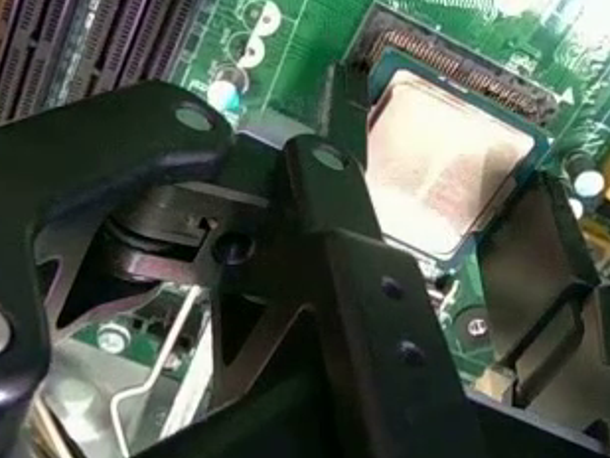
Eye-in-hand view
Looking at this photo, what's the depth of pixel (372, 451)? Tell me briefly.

Pixel (372, 451) sits about 6.8 cm away.

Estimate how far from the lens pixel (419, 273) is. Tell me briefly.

Around 9.3 cm.

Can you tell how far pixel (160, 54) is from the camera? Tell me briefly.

The depth is 15.3 cm.

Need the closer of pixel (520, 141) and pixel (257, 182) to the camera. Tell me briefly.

I'd say pixel (257, 182).

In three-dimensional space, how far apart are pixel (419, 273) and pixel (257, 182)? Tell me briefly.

Roughly 3.0 cm in a straight line.

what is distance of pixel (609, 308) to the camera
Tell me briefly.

Close to 11.6 cm.

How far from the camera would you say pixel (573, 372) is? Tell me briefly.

Approximately 11.3 cm.

